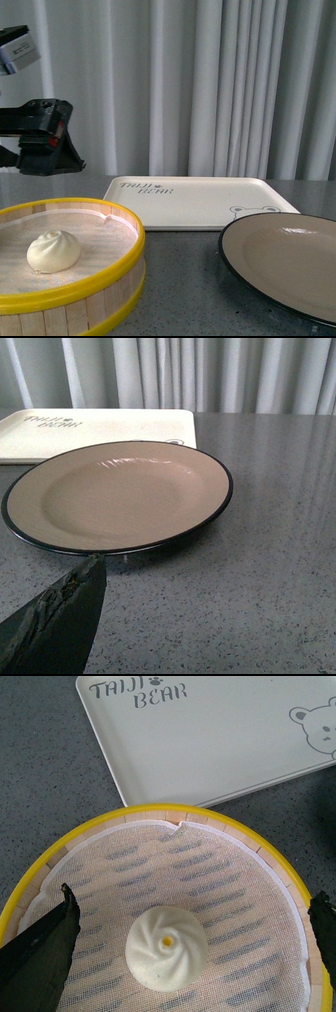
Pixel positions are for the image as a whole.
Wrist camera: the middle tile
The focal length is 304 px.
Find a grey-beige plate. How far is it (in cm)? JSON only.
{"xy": [116, 495], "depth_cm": 34.4}
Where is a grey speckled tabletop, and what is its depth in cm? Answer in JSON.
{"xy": [297, 538], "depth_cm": 31.4}
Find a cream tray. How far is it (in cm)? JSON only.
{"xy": [70, 431], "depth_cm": 58.3}
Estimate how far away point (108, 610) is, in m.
0.23
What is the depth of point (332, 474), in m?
0.45
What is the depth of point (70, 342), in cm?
63.3
